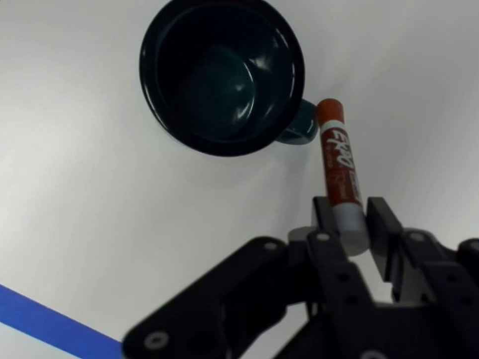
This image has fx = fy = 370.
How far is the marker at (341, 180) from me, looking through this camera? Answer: About 18.6 centimetres.
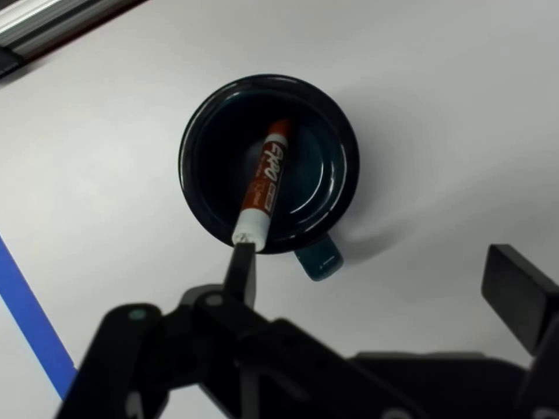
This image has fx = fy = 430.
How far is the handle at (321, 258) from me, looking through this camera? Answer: About 26.9 centimetres.
